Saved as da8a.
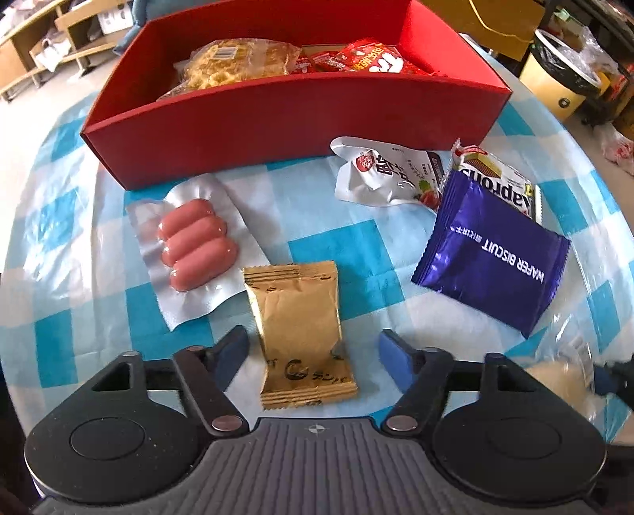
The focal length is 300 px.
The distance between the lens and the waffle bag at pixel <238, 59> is 17.1 cm.
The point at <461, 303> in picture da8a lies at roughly 16.6 cm from the camera.
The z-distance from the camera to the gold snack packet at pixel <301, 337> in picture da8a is 14.9 cm.
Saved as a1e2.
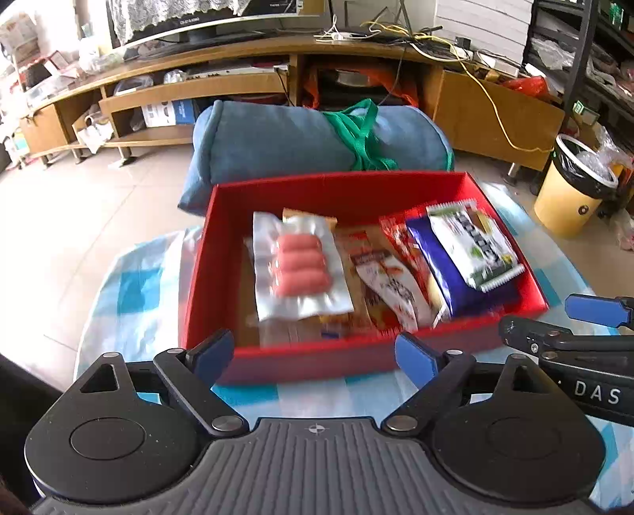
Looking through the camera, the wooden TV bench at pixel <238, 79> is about 66.0 cm away.
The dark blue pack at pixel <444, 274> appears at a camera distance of 22.3 cm.
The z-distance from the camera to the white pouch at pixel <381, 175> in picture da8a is 17.0 cm.
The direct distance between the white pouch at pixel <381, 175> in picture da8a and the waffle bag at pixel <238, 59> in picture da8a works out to 13.4 cm.
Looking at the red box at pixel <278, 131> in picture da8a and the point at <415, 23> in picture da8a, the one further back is the point at <415, 23> in picture da8a.
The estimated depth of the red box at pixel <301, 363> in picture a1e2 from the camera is 19.2 cm.
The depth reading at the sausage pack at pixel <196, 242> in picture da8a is 15.9 cm.
